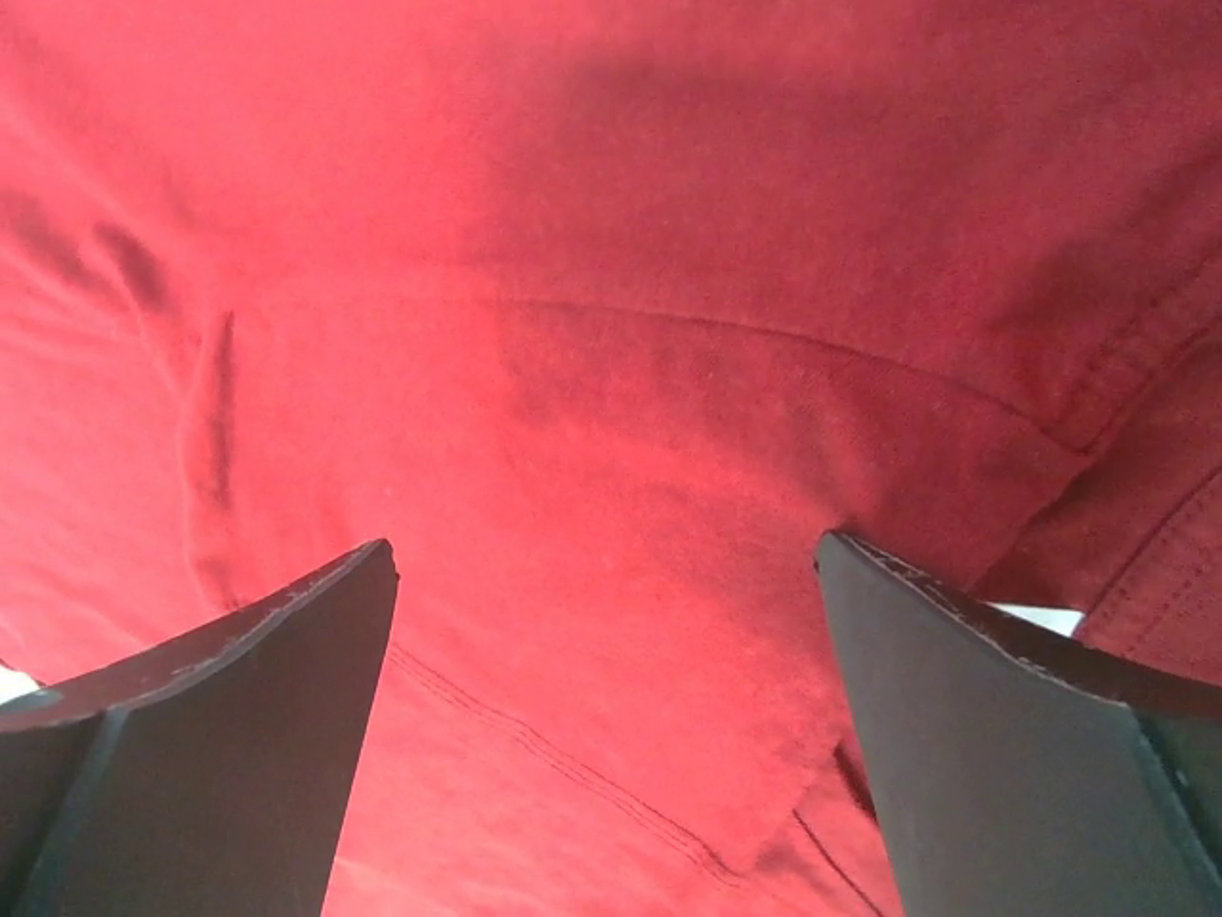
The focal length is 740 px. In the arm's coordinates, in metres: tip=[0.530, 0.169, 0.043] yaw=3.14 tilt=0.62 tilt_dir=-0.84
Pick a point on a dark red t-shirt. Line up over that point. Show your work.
Dark red t-shirt: at (596, 304)
Spot straight below the gripper: (653, 492)
Offset right in the image ~ -0.015 m
Offset up in the image ~ 0.042 m
Image right, in the arm's axes = (cos(yaw), sin(yaw)) = (cos(3.14), sin(3.14)) = (-1.000, 0.002)
Image up, in the arm's axes = (-sin(yaw), cos(yaw)) = (-0.002, -1.000)
Move = offset right * image right + offset up * image up = -0.015 * (-1.000, 0.002) + 0.042 * (-0.002, -1.000) = (0.015, -0.042) m
New position = tip + move = (0.530, 0.169) + (0.015, -0.042) = (0.545, 0.127) m
Distance to move = sqrt(0.015**2 + (-0.042)**2) = 0.045 m
Already lined up (within 0.02 m)? 0.045 >= 0.02, so no
